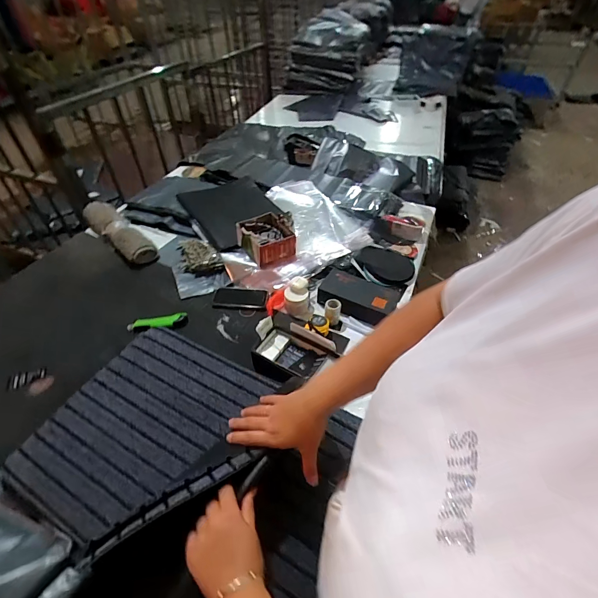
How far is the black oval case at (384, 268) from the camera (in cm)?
111.2
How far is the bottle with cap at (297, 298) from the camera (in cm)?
99.8
